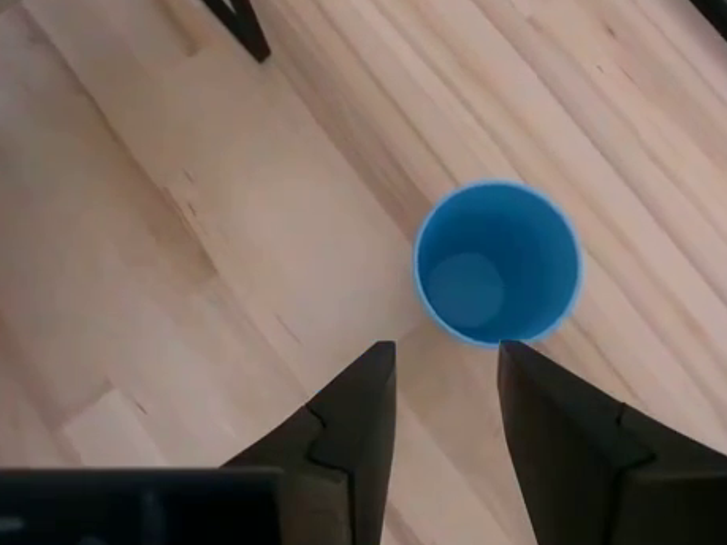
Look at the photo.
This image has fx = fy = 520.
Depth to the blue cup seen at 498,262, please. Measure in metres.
0.327 m

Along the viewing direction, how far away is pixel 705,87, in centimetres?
34.8 cm

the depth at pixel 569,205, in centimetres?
33.8 cm

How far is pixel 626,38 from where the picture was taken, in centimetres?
35.6 cm

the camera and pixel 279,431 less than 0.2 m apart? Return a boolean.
True

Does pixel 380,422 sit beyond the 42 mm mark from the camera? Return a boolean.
True

